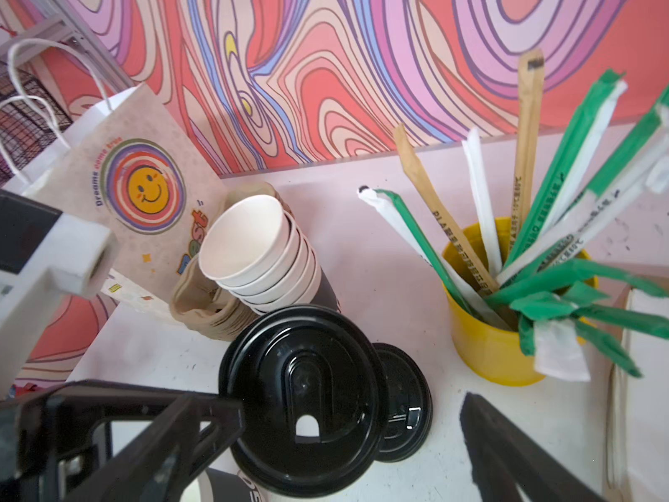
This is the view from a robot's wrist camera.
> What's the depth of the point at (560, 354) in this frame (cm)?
9.7 centimeters
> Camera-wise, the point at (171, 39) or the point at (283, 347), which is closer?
the point at (283, 347)
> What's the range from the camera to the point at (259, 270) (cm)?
23.6 centimeters
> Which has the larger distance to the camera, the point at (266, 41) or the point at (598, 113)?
the point at (266, 41)
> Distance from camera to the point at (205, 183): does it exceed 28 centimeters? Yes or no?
yes
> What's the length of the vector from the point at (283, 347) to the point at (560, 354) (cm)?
13.8 centimeters
